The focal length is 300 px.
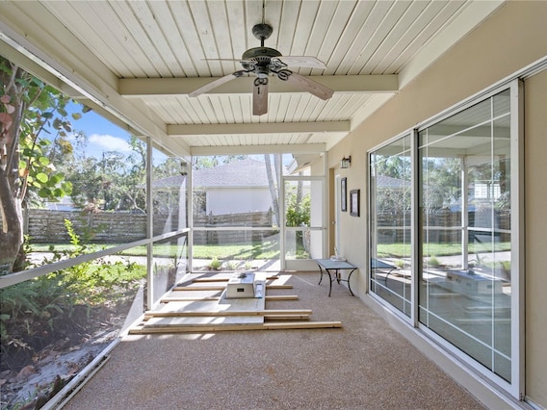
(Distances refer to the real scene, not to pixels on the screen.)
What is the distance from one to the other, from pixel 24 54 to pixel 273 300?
3773mm

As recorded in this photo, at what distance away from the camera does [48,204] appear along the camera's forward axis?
205 cm

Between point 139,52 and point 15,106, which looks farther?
point 139,52

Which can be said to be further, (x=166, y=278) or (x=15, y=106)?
(x=166, y=278)

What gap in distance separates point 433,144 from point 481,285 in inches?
50.9

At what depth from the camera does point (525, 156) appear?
1713 millimetres

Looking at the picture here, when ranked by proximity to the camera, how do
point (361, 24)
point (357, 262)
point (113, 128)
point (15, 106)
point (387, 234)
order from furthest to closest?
point (357, 262), point (387, 234), point (113, 128), point (361, 24), point (15, 106)

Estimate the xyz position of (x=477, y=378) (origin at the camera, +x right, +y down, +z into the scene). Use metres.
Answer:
(1.44, 1.23, 2.08)

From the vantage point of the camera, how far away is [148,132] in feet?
12.7

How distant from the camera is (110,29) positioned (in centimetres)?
221

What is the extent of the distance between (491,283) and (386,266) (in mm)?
1741

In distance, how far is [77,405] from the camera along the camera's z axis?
2102mm

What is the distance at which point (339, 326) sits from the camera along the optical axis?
133 inches

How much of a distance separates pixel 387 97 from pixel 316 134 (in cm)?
211

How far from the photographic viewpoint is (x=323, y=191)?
6267mm

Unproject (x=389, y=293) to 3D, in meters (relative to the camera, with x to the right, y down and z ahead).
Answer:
(1.44, 1.09, 3.65)

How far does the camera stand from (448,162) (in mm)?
2500

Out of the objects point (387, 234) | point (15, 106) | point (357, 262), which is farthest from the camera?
point (357, 262)

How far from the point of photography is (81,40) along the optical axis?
2358 mm

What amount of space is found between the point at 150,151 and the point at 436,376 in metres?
3.94

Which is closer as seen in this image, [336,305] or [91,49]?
[91,49]

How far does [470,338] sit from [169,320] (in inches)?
121

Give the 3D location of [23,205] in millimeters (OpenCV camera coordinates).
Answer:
(-1549, 3, 1849)
